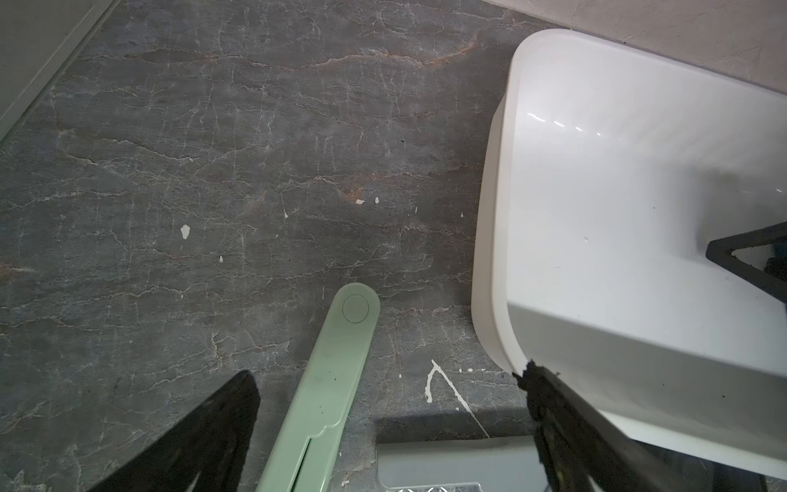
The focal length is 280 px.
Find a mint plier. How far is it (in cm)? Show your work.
Position in the image: (337, 384)
Endpoints: (299, 383), (351, 405)
Size in pixels = sqrt((351 - 299)^2 + (405 - 383)^2) = 56 px
True size: about 3.2 cm
Distance = focal length * true size / size in pixels = 280 * 3.2 / 56 = 16.0 cm
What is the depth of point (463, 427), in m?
0.185
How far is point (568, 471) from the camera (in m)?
0.077
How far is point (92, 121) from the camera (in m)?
0.220
